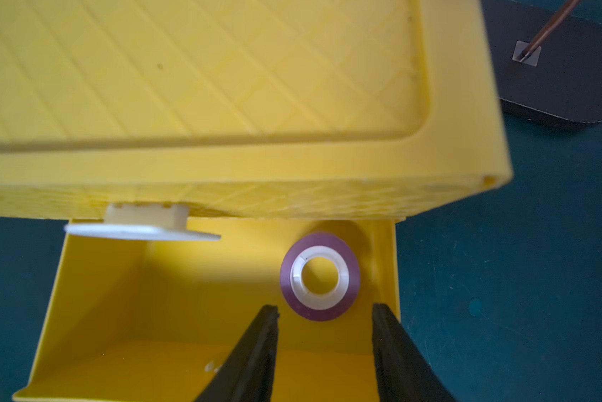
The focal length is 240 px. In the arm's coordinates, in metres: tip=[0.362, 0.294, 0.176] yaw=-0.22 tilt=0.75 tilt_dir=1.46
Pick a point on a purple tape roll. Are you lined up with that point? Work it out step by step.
Purple tape roll: pixel (298, 257)
Spot straight below the gripper: (330, 292)
Offset right in the image ≈ -0.026 m
Offset up in the image ≈ 0.024 m
Image right, in the arm's axes = (cos(yaw), sin(yaw)) = (cos(-0.22), sin(-0.22)) = (0.976, -0.218)
Image up, in the arm's axes = (-sin(yaw), cos(yaw)) = (0.218, 0.976)
Move = offset right × image right + offset up × image up = -0.026 × (0.976, -0.218) + 0.024 × (0.218, 0.976) = (-0.020, 0.029) m
Target = tip + move = (0.362, 0.294) + (-0.020, 0.029) = (0.342, 0.323) m
Length of the move = √((-0.020)² + 0.029²) = 0.035 m
Lined up (within 0.02 m)? 0.035 ≥ 0.02, so no
